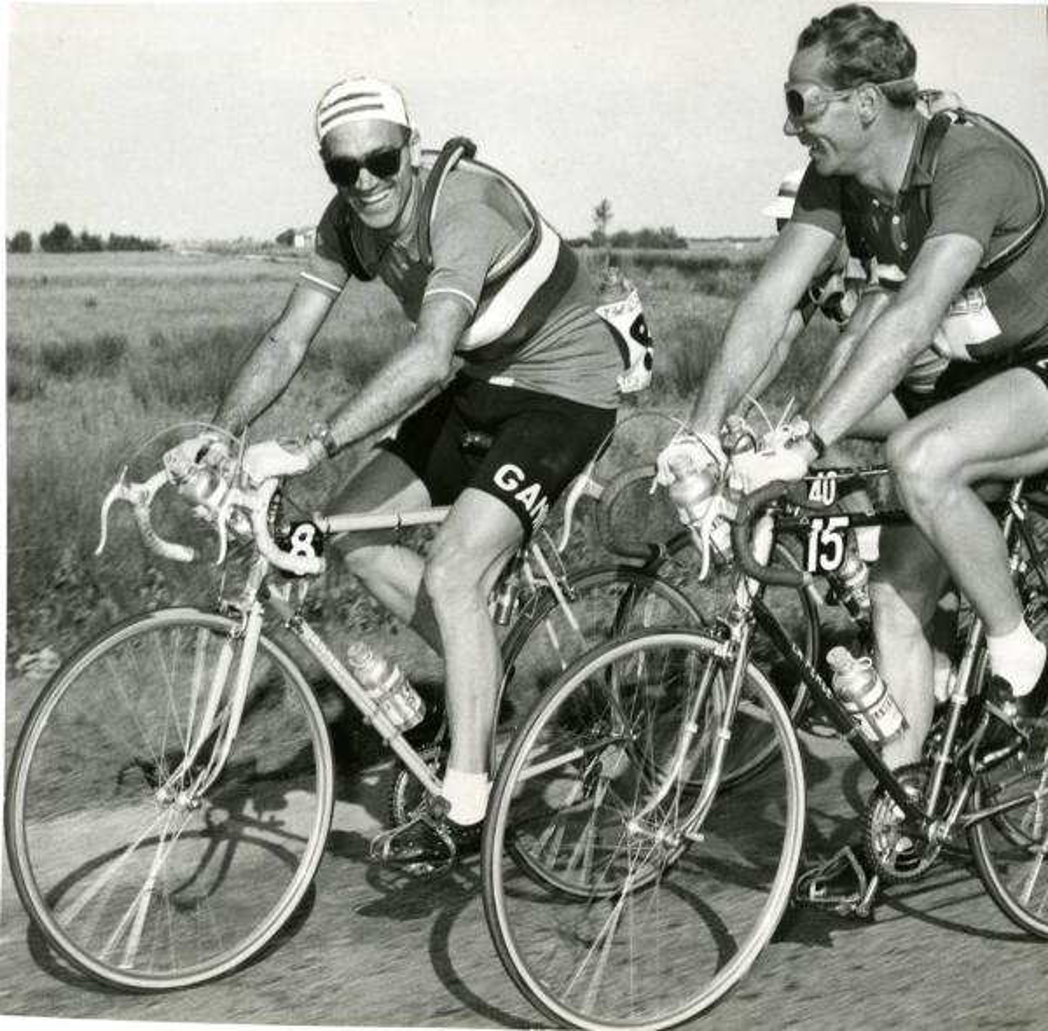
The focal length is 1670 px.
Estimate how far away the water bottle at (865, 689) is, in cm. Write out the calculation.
Opposite edges: (834, 646), (890, 742)
Actual size ≈ 29.2 cm
Size in the image = sqrt((890 - 834)^2 + (742 - 646)^2) = 111 px
Depth = focal length * actual size / size in the image = 1670 * 29.2 / 111 = 439.3 cm
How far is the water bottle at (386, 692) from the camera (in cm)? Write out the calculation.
Opposite edges: (354, 642), (417, 725)
Actual size ≈ 29.1 cm
Size in the image = sqrt((417 - 354)^2 + (725 - 642)^2) = 104 px
Depth = focal length * actual size / size in the image = 1670 * 29.1 / 104 = 467.3 cm
